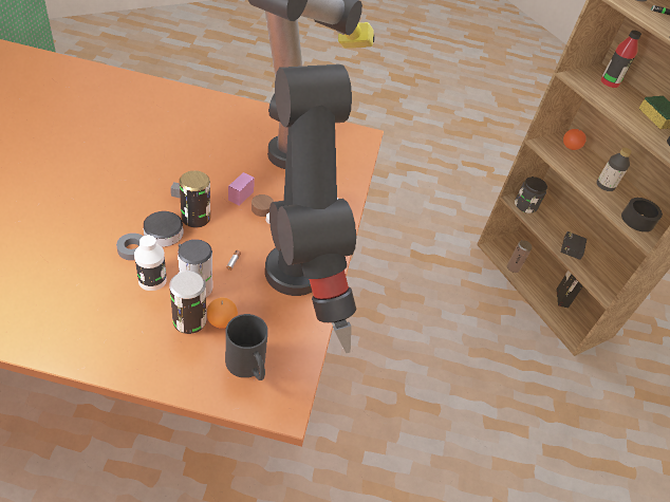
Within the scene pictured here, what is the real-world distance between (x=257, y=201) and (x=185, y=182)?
7.62 inches

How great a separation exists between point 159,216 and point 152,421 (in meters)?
0.72

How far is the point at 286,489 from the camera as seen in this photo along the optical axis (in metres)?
1.72

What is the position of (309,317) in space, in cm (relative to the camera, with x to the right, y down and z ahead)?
(-5.4, 13.9, 129.7)

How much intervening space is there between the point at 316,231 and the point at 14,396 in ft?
4.22

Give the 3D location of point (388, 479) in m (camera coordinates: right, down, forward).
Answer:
(0.153, 0.654, 1.781)

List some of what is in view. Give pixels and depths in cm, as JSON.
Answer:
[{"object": "can", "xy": [164, 227], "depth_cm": 136.3}, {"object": "bottle", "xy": [150, 264], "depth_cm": 122.9}, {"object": "mug", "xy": [246, 336], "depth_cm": 120.8}]

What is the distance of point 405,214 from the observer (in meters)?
2.54

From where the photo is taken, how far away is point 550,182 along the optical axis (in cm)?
231.6

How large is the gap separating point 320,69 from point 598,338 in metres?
1.59

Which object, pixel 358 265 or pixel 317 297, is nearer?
pixel 317 297

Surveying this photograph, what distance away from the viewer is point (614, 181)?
6.340 feet

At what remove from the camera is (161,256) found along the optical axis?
4.068ft

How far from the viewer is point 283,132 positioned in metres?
1.55

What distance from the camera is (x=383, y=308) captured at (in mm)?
2198

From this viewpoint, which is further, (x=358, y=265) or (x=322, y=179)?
(x=358, y=265)

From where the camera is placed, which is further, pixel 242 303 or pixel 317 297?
pixel 242 303

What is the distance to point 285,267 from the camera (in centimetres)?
130.8
